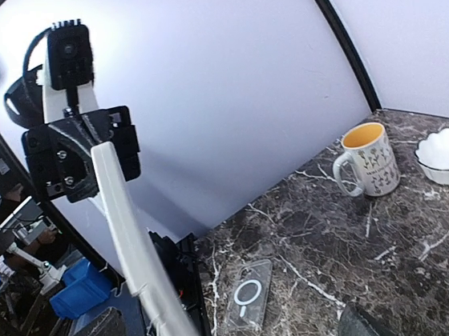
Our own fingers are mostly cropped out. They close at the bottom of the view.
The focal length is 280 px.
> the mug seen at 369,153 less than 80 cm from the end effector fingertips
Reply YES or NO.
YES
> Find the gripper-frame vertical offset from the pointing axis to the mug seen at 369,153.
down 4.6 cm
